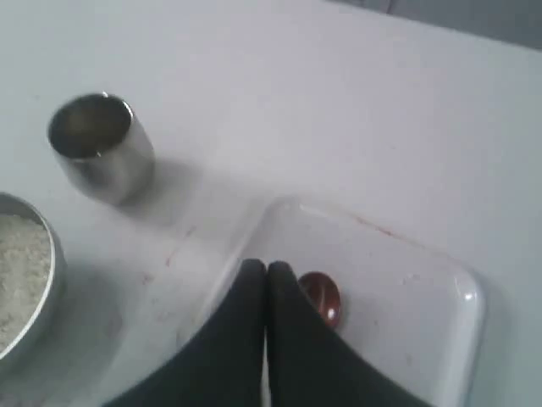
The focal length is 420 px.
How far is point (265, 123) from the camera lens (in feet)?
1.492

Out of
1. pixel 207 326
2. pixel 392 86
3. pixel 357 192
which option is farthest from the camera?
pixel 392 86

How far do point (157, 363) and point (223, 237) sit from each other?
4.50 inches

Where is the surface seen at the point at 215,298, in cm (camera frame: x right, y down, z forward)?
(-4.5, 9.5, 34.9)

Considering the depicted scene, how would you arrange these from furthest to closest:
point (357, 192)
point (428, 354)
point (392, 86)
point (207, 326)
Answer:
point (392, 86) > point (357, 192) > point (428, 354) > point (207, 326)

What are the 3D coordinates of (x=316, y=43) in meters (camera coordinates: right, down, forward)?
(0.058, -0.177, 0.525)

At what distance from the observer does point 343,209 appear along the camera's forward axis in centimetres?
39.1

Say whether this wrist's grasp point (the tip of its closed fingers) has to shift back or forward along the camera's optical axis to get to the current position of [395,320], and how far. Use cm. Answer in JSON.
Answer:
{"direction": "forward", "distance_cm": 21.3}

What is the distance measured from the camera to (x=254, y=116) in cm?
46.1

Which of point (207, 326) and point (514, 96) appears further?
point (514, 96)

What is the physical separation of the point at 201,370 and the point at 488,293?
338mm

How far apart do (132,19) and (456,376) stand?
0.542 metres

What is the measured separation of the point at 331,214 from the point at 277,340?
31.4 cm

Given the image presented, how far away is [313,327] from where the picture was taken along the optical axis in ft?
0.270

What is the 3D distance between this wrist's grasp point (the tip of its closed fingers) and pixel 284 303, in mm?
29

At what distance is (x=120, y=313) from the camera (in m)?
0.346

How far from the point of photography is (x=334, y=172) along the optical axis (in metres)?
0.415

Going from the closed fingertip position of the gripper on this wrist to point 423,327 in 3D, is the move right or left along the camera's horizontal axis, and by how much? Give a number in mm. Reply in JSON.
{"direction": "right", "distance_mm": 121}

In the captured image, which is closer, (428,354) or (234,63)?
(428,354)

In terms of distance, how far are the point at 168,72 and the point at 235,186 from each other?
0.186 meters

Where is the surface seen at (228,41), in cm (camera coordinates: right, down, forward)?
(-5.3, -18.1, 53.1)

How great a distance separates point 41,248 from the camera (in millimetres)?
316

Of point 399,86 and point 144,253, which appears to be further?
point 399,86

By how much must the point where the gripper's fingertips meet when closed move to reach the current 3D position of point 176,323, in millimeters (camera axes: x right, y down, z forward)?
(-75, 80, 219)

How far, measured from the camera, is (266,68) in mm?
503

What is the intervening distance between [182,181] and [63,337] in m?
0.166

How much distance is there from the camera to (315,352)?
0.241ft
